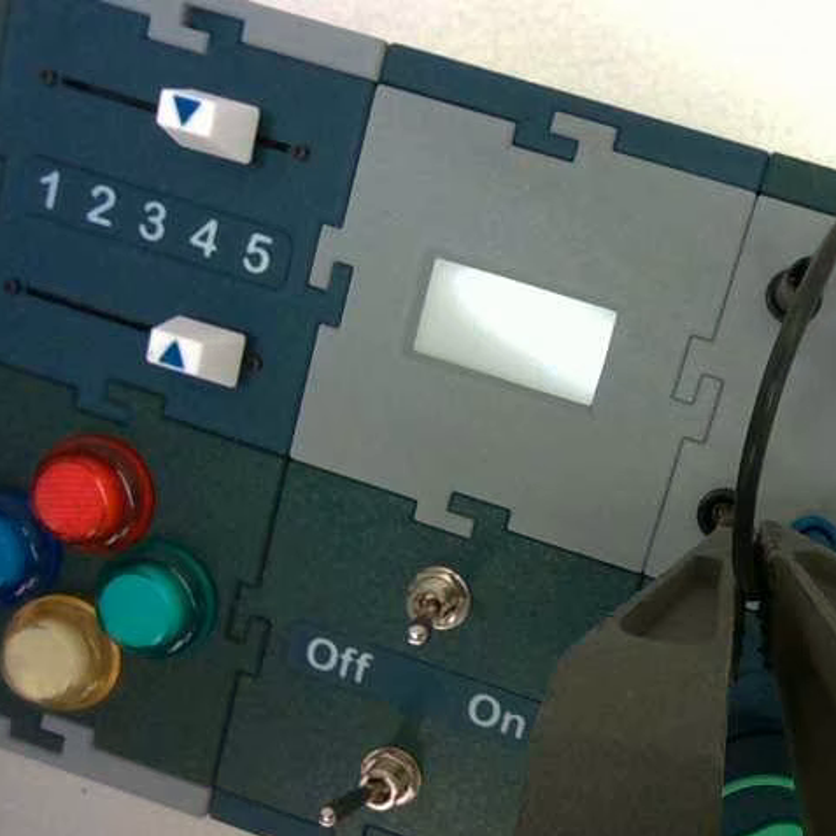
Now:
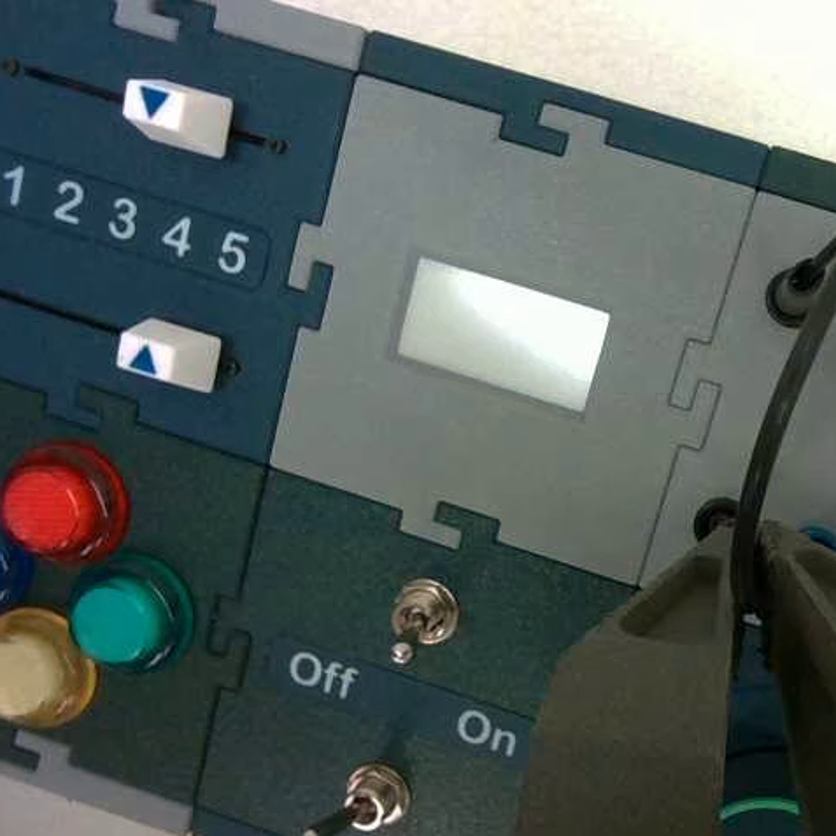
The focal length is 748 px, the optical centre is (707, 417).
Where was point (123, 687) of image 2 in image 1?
[146, 672]
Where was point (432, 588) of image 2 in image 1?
[445, 575]
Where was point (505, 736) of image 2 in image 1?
[514, 720]
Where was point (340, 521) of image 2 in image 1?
[357, 511]
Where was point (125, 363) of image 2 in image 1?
[154, 359]
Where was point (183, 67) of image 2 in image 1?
[212, 77]
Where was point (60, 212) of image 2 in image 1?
[93, 215]
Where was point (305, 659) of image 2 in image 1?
[322, 645]
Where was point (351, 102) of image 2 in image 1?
[371, 111]
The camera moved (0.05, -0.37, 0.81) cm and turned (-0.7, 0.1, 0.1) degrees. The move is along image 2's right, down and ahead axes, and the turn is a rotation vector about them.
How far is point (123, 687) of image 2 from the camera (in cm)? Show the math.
In image 1: (146, 672)
Lens distortion: small
Without the rotation = (146, 672) rotated by (0.7, -0.1, -0.1) degrees = (147, 663)
Shift in x = 147 - 123 = 24 px
Pixels from centre = 147 - 707 = -560 px
Depth = (focal length * move right - pixels from centre * move ahead) / shift = (748 * 0.05 - (-560) * 0.81) / 24 = (37.4 - (-453.6)) / 24 = 491 / 24 = 20.5 cm
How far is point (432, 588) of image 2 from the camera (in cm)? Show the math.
In image 1: (445, 575)
Lens distortion: small
Without the rotation = (445, 575) rotated by (0.7, -0.1, -0.1) degrees = (444, 566)
Shift in y = 566 - 588 = -22 px
Pixels from centre = 566 - 417 = 149 px
Depth = (focal length * move down - pixels from centre * move ahead) / shift = (748 * (-0.37) - 149 * 0.81) / (-22) = (-276.76 - 120.69) / (-22) = -397.45 / (-22) = 18.1 cm
